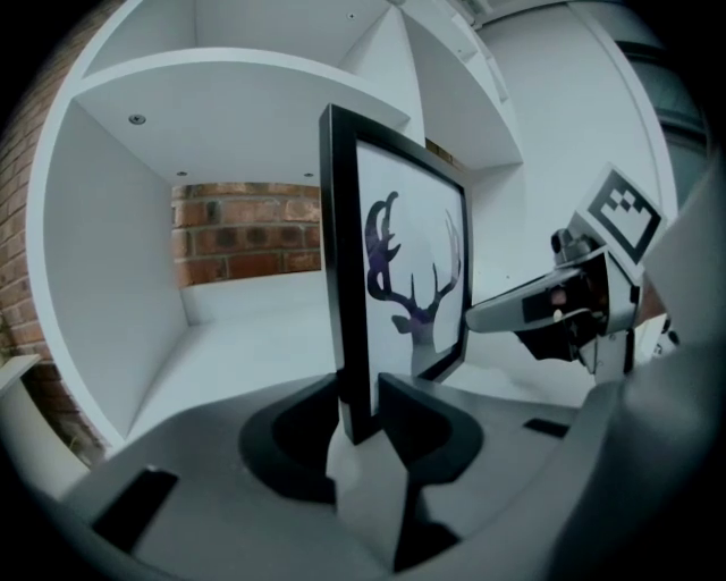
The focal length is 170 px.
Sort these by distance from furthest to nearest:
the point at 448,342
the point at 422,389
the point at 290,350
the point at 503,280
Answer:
1. the point at 503,280
2. the point at 290,350
3. the point at 448,342
4. the point at 422,389

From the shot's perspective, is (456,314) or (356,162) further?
(456,314)

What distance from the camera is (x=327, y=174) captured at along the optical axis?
0.247 feet

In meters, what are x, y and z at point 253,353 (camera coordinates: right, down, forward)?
(-0.126, 0.073, 0.176)

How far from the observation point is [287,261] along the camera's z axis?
366mm

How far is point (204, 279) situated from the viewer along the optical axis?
274 mm

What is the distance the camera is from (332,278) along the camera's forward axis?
8.5 centimetres

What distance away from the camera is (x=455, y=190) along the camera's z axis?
12.9cm

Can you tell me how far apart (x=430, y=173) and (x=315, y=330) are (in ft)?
0.746

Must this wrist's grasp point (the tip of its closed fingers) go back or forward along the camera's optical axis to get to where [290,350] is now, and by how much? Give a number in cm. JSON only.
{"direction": "forward", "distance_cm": 7.9}

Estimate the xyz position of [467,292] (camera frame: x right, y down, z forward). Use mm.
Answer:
(107, 1, 156)

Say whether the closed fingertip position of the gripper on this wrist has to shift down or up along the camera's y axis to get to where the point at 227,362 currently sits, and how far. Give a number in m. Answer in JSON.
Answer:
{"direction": "down", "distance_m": 0.026}

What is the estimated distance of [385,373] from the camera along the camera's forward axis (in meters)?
0.100

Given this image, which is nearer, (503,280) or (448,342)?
(448,342)

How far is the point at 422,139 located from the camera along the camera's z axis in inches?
4.53

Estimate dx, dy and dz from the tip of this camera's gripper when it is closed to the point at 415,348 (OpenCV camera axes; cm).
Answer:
(3.3, -1.0, 1.1)

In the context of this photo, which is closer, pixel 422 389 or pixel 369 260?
pixel 422 389

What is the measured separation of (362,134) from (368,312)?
0.106 meters

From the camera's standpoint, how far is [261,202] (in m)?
0.308

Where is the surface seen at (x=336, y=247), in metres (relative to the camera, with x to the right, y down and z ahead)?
(-0.012, -0.021, 0.081)

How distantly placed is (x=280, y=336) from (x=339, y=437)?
6.16 inches

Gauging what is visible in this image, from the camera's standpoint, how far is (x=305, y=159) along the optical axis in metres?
0.184

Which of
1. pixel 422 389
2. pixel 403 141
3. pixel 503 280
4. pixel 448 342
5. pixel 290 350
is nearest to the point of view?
pixel 422 389

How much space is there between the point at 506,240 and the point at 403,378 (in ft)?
2.546

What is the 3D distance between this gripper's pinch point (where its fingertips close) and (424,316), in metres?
0.054

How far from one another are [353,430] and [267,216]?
1.279 feet

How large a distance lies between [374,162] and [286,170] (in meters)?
0.193
